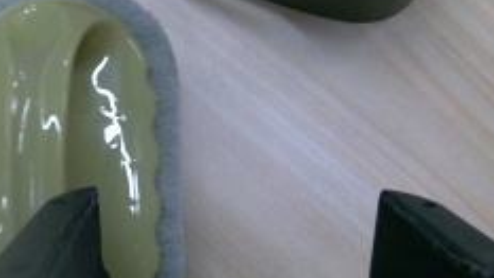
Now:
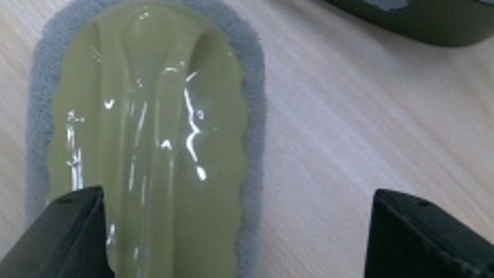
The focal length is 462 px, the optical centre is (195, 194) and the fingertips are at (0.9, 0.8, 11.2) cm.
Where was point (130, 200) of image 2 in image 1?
[21, 195]
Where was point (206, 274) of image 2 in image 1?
[124, 264]
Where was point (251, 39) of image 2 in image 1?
[154, 28]
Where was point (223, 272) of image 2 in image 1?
[145, 262]
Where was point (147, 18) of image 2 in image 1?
[33, 12]
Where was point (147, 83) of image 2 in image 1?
[30, 76]
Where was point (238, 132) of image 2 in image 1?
[148, 120]
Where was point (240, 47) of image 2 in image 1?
[144, 37]
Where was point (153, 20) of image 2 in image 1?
[39, 13]
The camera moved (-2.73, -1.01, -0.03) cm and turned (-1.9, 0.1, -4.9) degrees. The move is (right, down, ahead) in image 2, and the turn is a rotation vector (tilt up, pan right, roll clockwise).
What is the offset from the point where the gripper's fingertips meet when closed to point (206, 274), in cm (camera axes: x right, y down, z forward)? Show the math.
In image 1: (124, 264)
Lens distortion: small
Corrected for the turn = (124, 264) rotated by (1.9, -0.1, 4.9) degrees = (118, 242)
Shift in x = 118 - 206 = -88 px
Pixels from centre = 118 - 195 = -77 px
Depth = (focal length * move right - pixels from centre * move ahead) / shift = (462 * (-2.73) - (-77) * (-0.03)) / (-88) = (-1261.26 - 2.31) / (-88) = -1263.57 / (-88) = 14.4 cm
Right of the camera = (x - centre x) * depth / focal length = (206 - 195) * 14.4 / 462 = 0.3 cm
Down from the camera = (y - centre y) * depth / focal length = (274 - 194) * 14.4 / 462 = 2.5 cm
From the fingertips = (right, down, depth) - fingertips = (0.3, 2.5, 14.4) - (0.9, 0.8, 11.2) = (-0.6, 1.7, 3.2) cm
Would closing now pinch that exact spot? no
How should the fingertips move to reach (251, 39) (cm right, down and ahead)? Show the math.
In image 1: (154, 28)
Lens distortion: small
Corrected for the turn = (154, 28) rotated by (1.9, -0.1, 4.9) degrees = (168, 7)
Shift in x = 168 - 251 = -83 px
Pixels from centre = 168 - 195 = -27 px
Depth = (focal length * move right - pixels from centre * move ahead) / shift = (462 * (-2.73) - (-27) * (-0.03)) / (-83) = (-1261.26 - 0.81) / (-83) = -1262.07 / (-83) = 15.2 cm
Right of the camera = (x - centre x) * depth / focal length = (251 - 195) * 15.2 / 462 = 1.8 cm
Down from the camera = (y - centre y) * depth / focal length = (39 - 194) * 15.2 / 462 = -5.1 cm
From the fingertips = (right, down, depth) - fingertips = (1.8, -5.1, 15.2) - (0.9, 0.8, 11.2) = (0.9, -5.9, 4.0) cm
Would closing now pinch that exact spot? no
